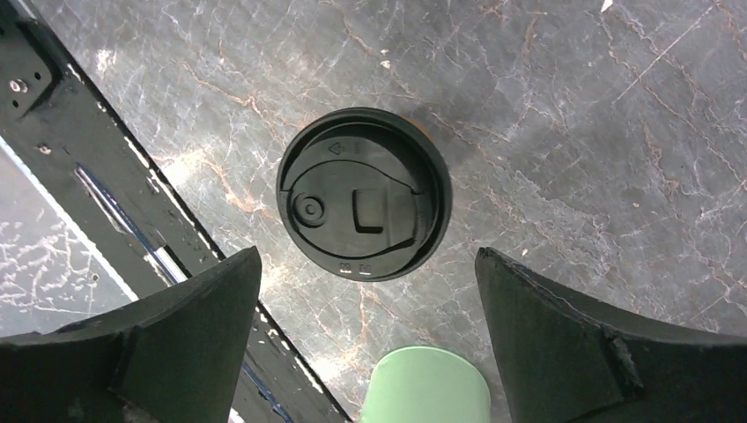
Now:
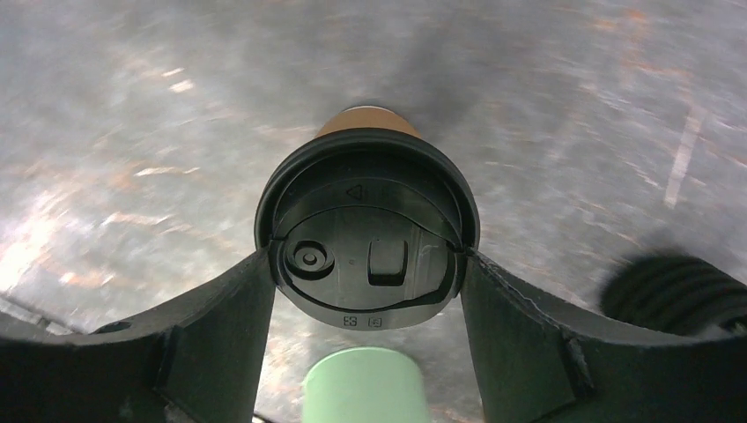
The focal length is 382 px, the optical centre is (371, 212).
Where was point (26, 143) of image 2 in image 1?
[254, 81]
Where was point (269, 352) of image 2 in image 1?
[357, 323]
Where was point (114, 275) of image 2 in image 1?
[265, 206]
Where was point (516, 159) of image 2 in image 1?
[661, 207]
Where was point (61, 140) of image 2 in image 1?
[278, 85]
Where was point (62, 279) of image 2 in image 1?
[226, 197]
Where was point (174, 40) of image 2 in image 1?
[395, 29]
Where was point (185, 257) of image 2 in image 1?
hidden
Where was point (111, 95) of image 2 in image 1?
[330, 60]
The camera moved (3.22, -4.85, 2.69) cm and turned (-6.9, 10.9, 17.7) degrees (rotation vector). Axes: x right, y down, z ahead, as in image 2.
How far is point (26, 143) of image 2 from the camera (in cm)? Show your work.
In image 1: (254, 81)
Lens distortion: small
Without the rotation = (254, 81) rotated by (6.9, -10.9, -17.7) degrees = (113, 73)
Parallax in x = 113 - 26 = 87 px
Pixels from centre = 113 - 371 = -258 px
Depth = (focal length * move right - pixels from centre * move ahead) / parallax = (382 * 3.22 - (-258) * 2.69) / 87 = (1230.04 - (-694.02)) / 87 = 1924.06 / 87 = 22.1 cm
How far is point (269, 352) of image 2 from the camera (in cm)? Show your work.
In image 1: (357, 323)
Lens distortion: small
Without the rotation = (357, 323) rotated by (6.9, -10.9, -17.7) degrees = (313, 287)
Parallax in y = 287 - 352 = -65 px
Pixels from centre = 287 - 212 = 75 px
Depth = (focal length * move down - pixels from centre * move ahead) / parallax = (382 * (-4.85) - 75 * 2.69) / (-65) = (-1852.7 - 201.75) / (-65) = -2054.45 / (-65) = 31.6 cm
